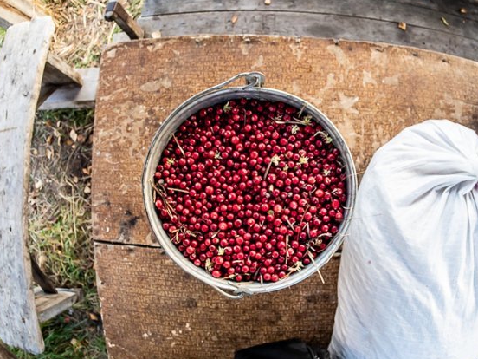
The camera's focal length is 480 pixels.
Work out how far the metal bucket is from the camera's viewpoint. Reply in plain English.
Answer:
The estimated depth of the metal bucket from the camera is 69.9 centimetres.
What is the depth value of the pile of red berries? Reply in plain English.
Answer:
Seen from the camera, the pile of red berries lies at a depth of 71.0 centimetres.
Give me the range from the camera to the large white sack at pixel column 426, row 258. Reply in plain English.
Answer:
Looking through the camera, the large white sack at pixel column 426, row 258 is about 73.5 centimetres away.
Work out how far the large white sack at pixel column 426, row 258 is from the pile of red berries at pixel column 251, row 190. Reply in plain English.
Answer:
The large white sack at pixel column 426, row 258 and the pile of red berries at pixel column 251, row 190 are 28.5 centimetres apart.
